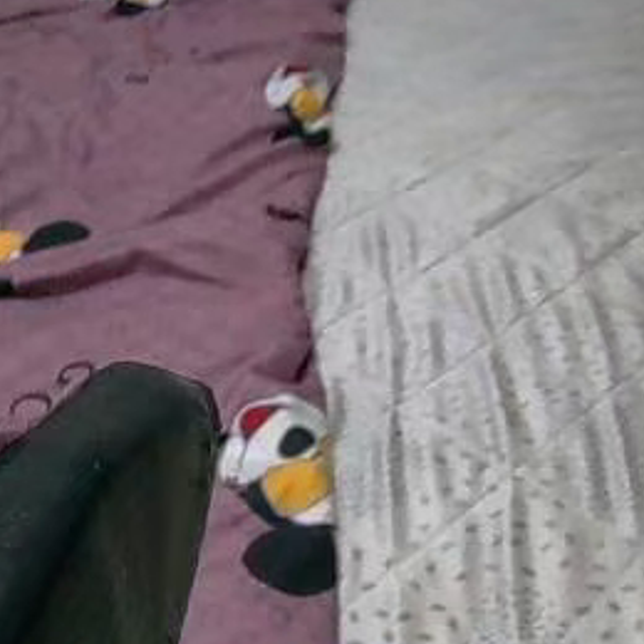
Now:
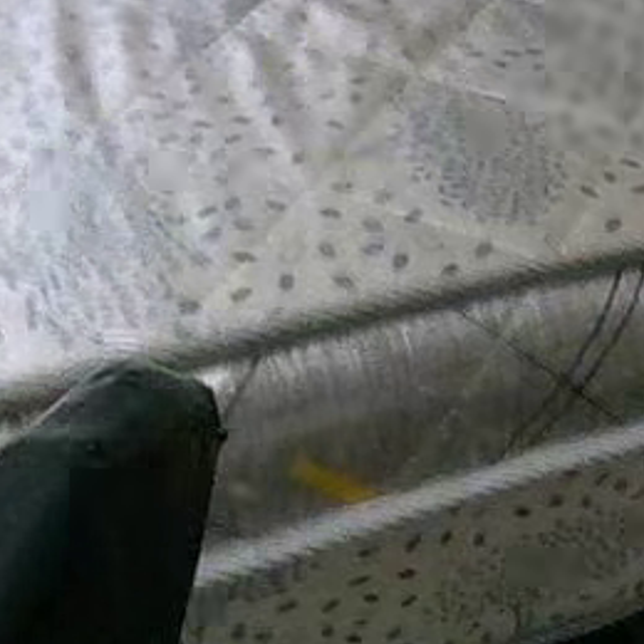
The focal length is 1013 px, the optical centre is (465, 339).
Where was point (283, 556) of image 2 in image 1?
out of view
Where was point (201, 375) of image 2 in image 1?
out of view
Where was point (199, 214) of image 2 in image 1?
out of view
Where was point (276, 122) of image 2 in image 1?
out of view
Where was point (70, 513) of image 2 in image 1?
on the gripper
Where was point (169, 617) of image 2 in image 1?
on the gripper
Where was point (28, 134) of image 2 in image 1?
out of view
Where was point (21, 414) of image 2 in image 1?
out of view
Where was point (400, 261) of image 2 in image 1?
out of view
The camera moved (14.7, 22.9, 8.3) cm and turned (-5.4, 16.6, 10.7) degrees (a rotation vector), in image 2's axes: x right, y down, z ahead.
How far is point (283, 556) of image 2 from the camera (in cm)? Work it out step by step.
Same point in image 1: out of view, so can't triangulate
Estimated depth ≈ 33.4 cm
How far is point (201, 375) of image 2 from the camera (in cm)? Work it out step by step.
Same point in image 1: out of view, so can't triangulate
Estimated depth ≈ 31.3 cm
